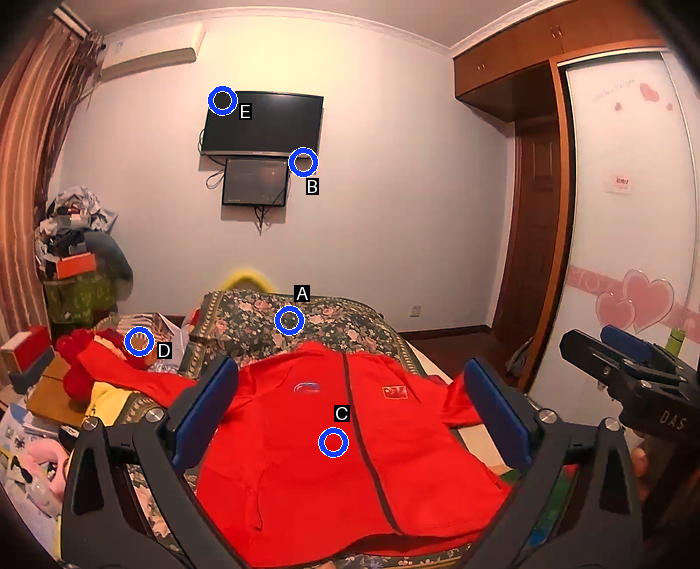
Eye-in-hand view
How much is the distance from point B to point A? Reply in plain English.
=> 1060 mm or so.
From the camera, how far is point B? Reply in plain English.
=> I'd say 1524 mm.
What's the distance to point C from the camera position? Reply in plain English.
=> I'd estimate 415 mm.
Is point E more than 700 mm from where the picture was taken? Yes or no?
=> yes
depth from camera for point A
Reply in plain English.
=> Point A sits about 923 mm away.
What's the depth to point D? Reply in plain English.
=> Close to 807 mm.
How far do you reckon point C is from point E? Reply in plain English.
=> Best guess: 1732 mm.
